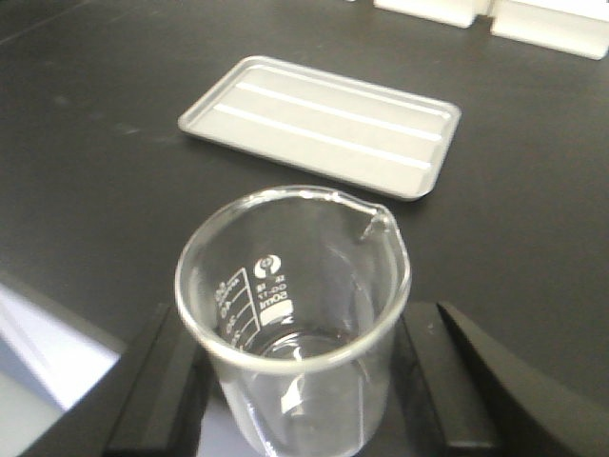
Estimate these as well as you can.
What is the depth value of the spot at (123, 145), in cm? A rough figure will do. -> 42 centimetres
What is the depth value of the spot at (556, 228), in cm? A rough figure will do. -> 37 centimetres
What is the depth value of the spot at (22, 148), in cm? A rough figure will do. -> 42 centimetres
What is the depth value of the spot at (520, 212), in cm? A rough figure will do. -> 38 centimetres
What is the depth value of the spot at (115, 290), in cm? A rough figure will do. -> 32 centimetres
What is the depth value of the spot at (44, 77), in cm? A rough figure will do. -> 50 centimetres
